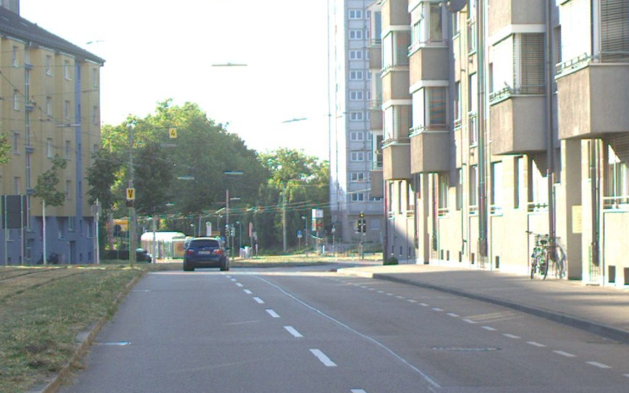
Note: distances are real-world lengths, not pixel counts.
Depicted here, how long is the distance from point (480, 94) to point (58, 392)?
4717 centimetres

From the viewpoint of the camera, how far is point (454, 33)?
68144 millimetres

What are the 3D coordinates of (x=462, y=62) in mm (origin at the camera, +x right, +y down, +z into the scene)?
(4767, -4303, 68035)

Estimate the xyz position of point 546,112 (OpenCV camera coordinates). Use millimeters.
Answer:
(5402, -1941, 49151)

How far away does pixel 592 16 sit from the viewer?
41.4 metres

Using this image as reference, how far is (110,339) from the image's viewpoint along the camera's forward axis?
27.8 m

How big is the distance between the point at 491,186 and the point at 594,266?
650 inches

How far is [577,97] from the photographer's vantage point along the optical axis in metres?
42.7

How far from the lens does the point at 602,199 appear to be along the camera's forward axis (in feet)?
147

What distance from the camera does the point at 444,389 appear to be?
779 inches

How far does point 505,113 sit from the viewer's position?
5925 centimetres

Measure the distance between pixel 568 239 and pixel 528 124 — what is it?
9.71ft

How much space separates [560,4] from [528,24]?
880 mm

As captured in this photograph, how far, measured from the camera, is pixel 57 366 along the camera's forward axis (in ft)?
68.4

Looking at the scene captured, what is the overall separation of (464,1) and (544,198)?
1164cm

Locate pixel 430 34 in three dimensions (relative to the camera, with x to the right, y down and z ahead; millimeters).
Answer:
(4288, -5963, 78577)

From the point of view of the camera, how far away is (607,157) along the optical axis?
44.4 metres

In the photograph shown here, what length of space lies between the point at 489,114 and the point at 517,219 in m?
6.52
